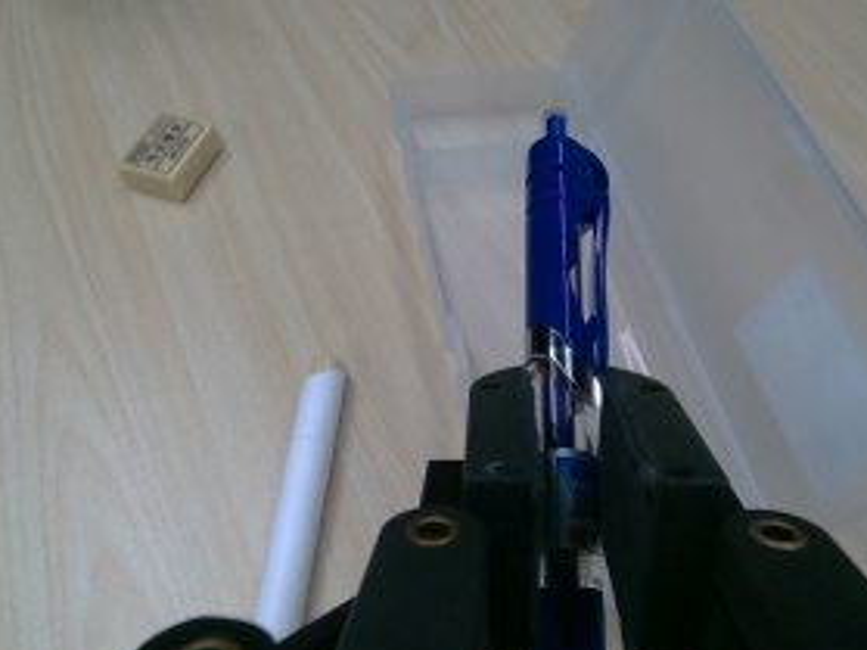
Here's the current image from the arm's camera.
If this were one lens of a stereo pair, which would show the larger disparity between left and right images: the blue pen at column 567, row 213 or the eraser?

the blue pen

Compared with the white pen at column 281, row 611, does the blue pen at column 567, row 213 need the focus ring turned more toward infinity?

no

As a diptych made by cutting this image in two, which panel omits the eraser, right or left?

right

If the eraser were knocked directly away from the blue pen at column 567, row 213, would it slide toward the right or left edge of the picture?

left

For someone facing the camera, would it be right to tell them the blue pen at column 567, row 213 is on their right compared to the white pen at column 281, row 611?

no

